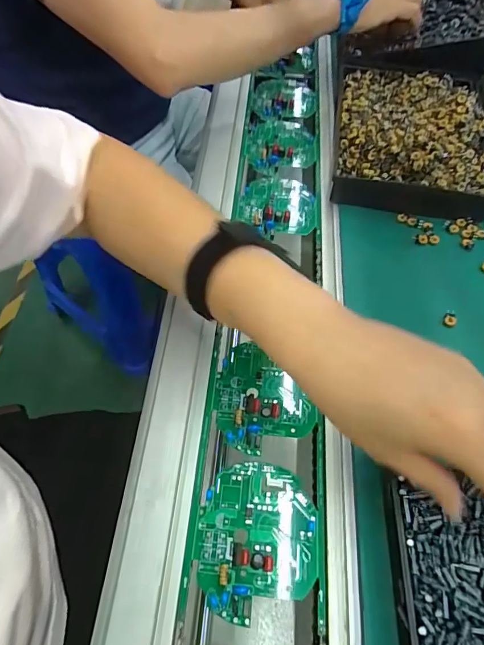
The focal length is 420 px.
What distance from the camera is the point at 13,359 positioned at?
1.308 metres

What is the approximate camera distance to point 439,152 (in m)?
0.426

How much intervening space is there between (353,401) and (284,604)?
0.246 meters

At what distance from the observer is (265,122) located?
0.540 m

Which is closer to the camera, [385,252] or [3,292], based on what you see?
[385,252]

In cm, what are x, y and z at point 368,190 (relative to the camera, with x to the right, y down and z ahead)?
(12.9, -13.5, 43.0)

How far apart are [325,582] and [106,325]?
83.1 centimetres

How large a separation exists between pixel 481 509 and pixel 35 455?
447mm

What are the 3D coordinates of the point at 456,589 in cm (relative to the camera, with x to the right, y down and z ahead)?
(13.0, 16.1, 25.8)

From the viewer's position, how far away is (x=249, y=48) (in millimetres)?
460

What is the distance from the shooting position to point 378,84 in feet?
1.737

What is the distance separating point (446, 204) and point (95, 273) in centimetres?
75.9

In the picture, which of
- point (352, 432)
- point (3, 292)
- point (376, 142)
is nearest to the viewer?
point (352, 432)

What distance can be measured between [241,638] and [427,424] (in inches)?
10.92

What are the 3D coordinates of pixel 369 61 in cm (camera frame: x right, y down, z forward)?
(16.3, -33.3, 53.3)

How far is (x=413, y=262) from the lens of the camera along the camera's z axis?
0.436m

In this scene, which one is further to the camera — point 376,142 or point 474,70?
point 474,70

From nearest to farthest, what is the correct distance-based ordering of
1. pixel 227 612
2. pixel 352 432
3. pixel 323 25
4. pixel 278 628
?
pixel 352 432
pixel 227 612
pixel 278 628
pixel 323 25

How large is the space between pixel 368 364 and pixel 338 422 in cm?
3.6

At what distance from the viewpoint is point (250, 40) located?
0.456 m

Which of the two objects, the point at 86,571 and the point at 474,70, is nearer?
the point at 86,571

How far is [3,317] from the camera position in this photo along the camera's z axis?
1224mm

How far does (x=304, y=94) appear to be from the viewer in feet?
1.895
